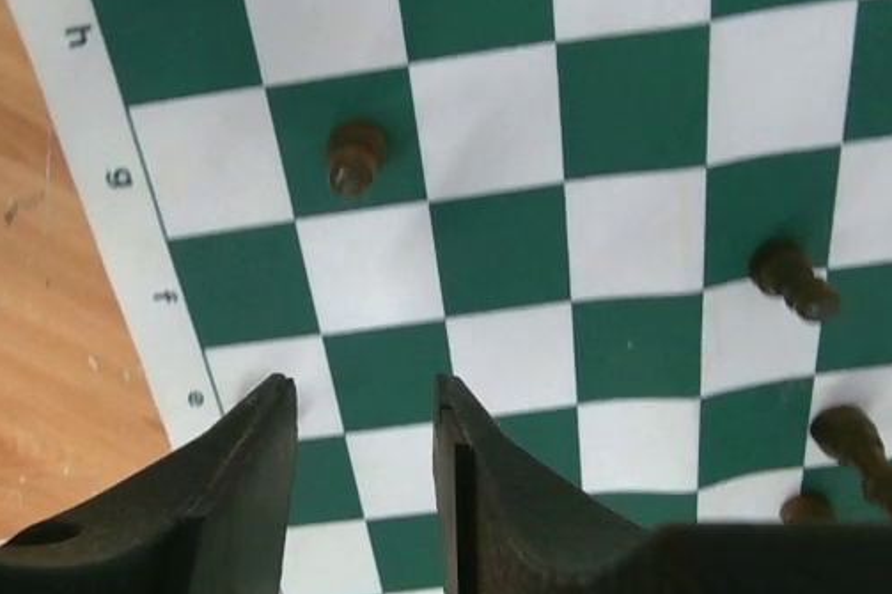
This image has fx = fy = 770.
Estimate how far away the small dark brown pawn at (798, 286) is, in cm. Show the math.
Physical size: about 2.8 cm
Edge pixels: (760, 248), (830, 318)
Size in the image = sqrt((830 - 760)^2 + (318 - 248)^2) = 99 px
Depth = focal length * physical size / size in the image = 770 * 2.8 / 99 = 21.8 cm
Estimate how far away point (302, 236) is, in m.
0.214
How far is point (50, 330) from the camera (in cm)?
23.0
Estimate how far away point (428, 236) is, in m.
0.214
